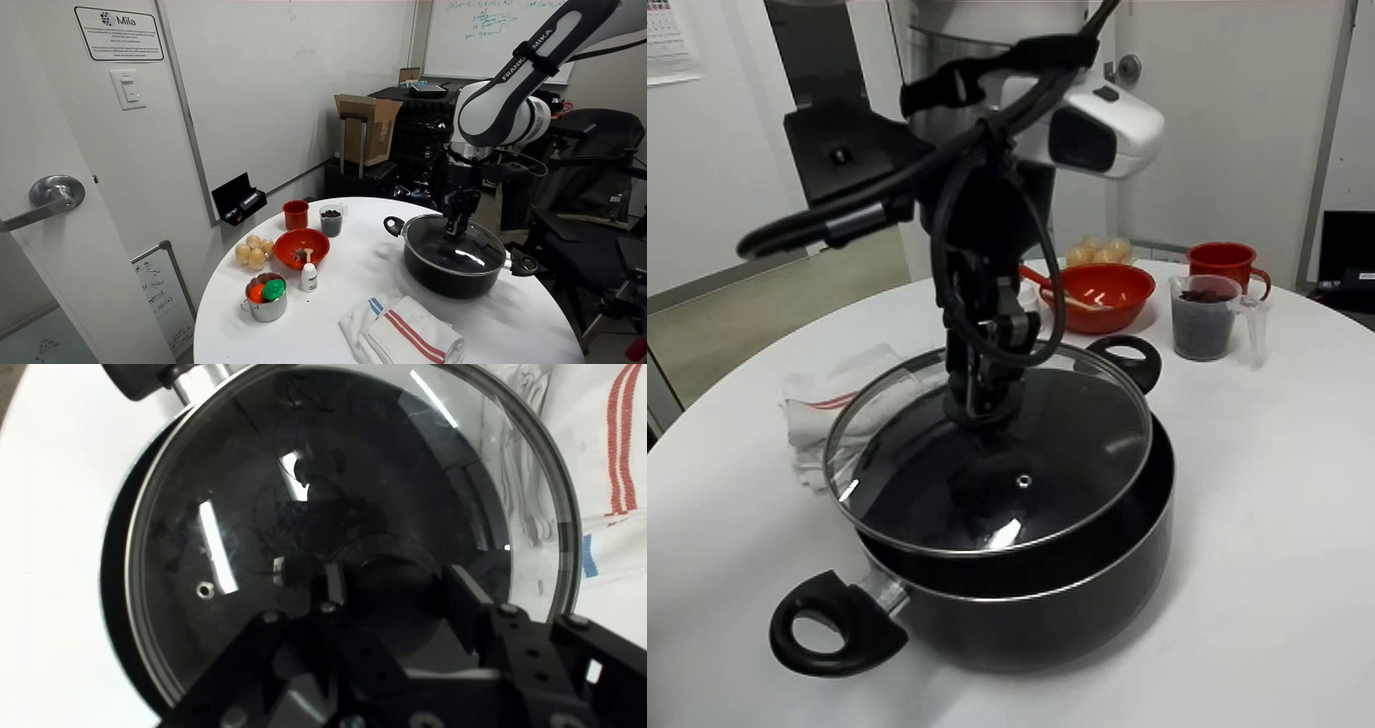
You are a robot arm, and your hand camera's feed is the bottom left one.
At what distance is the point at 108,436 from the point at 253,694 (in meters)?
0.283

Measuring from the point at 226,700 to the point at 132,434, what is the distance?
0.913ft

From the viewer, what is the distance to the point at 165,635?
20.1cm

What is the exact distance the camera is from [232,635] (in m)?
0.203

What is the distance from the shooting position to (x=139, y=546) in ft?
0.656

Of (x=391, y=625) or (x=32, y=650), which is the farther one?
(x=32, y=650)

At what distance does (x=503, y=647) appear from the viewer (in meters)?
0.103

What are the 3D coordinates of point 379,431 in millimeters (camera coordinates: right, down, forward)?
(32, -66, 209)

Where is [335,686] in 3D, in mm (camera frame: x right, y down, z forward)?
(3, 39, 104)

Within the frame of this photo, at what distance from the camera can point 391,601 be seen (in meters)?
0.158

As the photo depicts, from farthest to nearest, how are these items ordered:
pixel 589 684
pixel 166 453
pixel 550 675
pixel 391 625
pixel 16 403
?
pixel 16 403
pixel 166 453
pixel 391 625
pixel 589 684
pixel 550 675

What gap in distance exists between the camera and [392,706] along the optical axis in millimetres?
76

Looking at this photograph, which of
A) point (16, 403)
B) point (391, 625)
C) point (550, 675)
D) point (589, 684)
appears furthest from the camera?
point (16, 403)

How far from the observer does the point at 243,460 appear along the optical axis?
20.6 cm

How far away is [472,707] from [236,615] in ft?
0.469

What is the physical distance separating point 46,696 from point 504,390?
412 mm

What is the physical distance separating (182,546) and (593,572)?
0.356m

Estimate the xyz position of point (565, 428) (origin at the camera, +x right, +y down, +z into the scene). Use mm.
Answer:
(189, -93, 291)

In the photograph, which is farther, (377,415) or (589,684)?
(377,415)

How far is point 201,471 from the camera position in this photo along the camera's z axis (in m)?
0.204

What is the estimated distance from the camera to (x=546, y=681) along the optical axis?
8.7 centimetres

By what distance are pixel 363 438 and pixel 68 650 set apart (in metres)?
0.298
